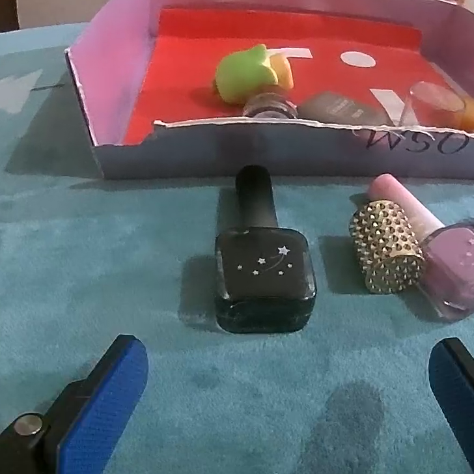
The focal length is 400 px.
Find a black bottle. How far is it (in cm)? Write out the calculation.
Position in the image: (265, 274)
Opposite edges: (215, 249), (308, 249)
Span in the image = 308 - 215 = 93 px
Actual span ~ 3.3 cm
Depth = focal length * actual span / span in the image = 400 * 3.3 / 93 = 14.2 cm
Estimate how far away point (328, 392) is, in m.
0.127
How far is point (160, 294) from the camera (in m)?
0.145
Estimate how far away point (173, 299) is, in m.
0.144
